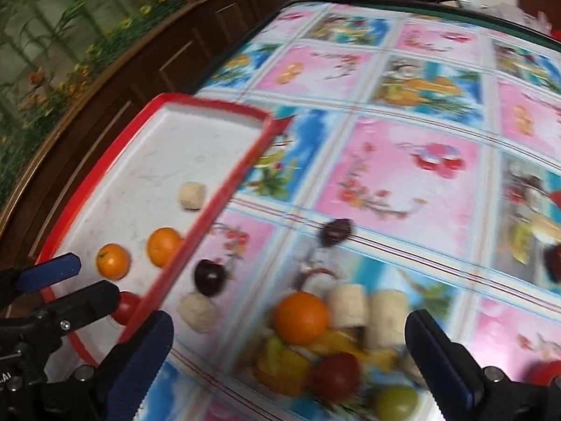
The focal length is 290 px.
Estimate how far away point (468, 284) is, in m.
0.17
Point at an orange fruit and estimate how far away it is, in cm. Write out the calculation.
Position in the image: (300, 320)
Edge pixels: (274, 318), (328, 318)
Size in pixels = 328 - 274 = 54 px
Real size ≈ 3.3 cm
Depth = focal length * real size / size in pixels = 290 * 3.3 / 54 = 17.7 cm
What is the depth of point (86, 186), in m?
0.30
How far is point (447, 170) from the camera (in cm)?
21.3
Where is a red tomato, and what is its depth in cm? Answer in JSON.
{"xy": [128, 301], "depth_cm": 20.8}
